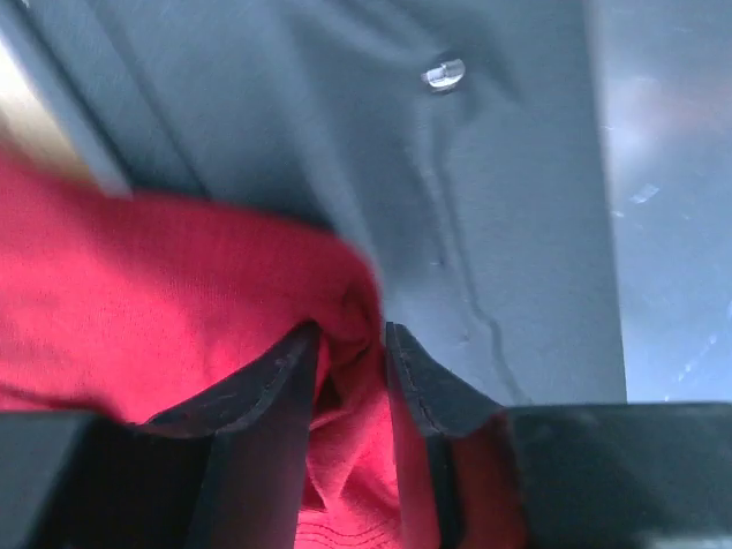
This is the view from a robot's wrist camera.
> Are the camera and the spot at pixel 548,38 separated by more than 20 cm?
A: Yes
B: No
B
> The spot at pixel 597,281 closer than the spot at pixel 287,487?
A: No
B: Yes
A
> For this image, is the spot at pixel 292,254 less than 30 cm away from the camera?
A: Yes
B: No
A
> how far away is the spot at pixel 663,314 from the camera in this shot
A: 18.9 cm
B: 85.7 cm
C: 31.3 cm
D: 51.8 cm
A
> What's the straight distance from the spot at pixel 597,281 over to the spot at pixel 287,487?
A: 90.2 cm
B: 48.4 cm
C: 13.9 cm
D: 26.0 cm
C
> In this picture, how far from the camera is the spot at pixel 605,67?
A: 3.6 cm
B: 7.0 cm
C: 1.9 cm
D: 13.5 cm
D
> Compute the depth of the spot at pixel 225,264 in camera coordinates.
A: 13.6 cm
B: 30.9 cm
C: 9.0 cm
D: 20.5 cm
A
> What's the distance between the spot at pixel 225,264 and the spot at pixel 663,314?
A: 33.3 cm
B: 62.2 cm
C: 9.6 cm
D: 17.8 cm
D
